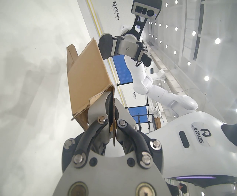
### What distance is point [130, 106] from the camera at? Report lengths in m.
4.17 metres.

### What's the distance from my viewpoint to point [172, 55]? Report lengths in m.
5.13 metres.

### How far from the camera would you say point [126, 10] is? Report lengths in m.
2.13 metres.

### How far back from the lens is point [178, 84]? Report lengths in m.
4.94 metres.

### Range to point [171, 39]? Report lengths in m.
4.76 metres.

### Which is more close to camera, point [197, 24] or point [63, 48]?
Point [63, 48].

